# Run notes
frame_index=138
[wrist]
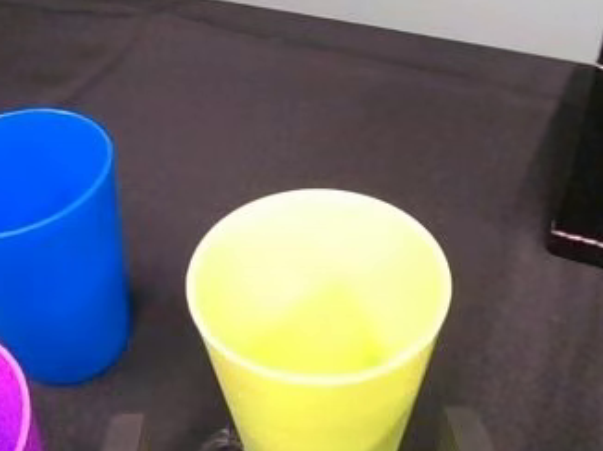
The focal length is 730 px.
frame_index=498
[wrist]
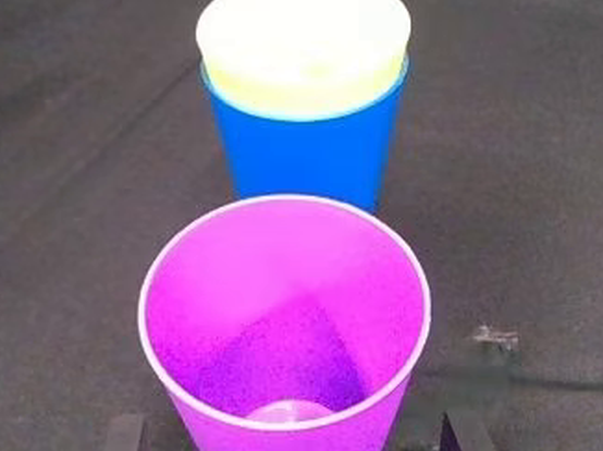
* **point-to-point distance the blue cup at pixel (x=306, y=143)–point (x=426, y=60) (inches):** 7
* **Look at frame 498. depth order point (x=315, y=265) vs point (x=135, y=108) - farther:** point (x=135, y=108)
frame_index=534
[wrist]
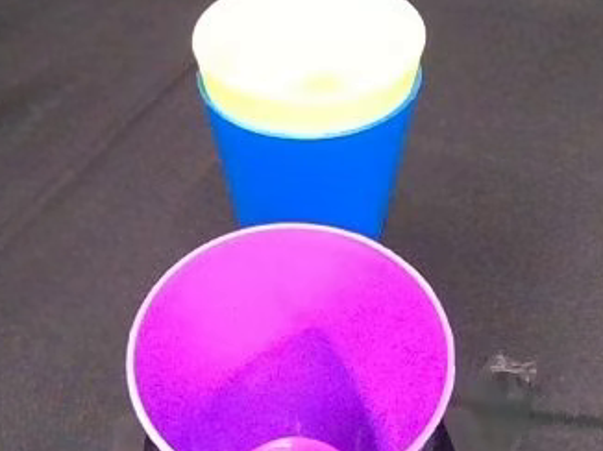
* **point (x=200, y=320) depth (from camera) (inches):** 7
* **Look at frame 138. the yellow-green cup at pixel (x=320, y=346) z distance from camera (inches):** 9
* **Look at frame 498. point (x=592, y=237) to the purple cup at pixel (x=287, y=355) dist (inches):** 5
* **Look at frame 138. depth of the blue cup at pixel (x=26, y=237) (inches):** 8
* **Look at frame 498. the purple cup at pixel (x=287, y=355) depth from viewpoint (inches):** 9
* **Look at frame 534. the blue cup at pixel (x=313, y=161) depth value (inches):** 8
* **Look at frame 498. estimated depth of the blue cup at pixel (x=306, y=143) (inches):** 8
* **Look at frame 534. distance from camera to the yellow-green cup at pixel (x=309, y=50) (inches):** 8
